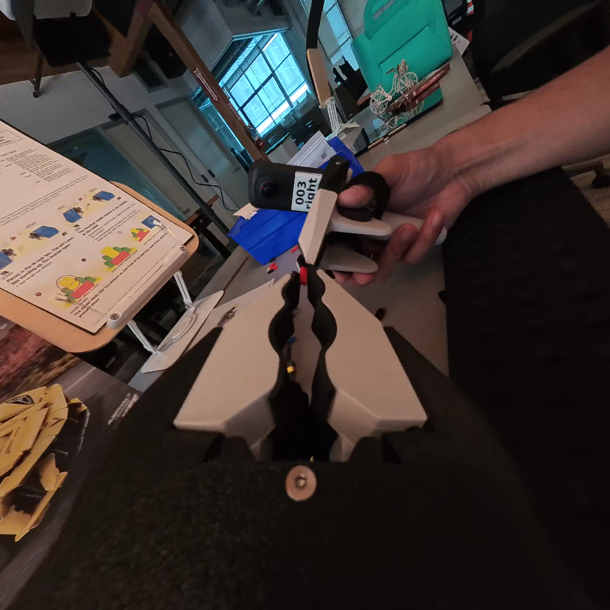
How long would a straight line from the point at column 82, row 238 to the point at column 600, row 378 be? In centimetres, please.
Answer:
That's roughly 67.2 cm.
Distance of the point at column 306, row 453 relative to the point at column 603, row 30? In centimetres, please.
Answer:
About 119.3 cm.
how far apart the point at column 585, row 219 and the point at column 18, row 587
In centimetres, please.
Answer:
Somewhere around 63.6 cm.
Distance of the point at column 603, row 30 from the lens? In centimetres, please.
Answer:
It's roughly 64.7 cm from the lens.
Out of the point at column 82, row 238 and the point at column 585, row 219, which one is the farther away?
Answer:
Probably the point at column 82, row 238.
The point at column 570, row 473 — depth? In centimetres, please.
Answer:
Around 10.4 cm.
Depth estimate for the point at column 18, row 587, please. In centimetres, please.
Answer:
About 28.0 cm from the camera.
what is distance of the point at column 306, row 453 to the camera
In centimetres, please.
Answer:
The camera is 18.6 cm from the point at column 306, row 453.
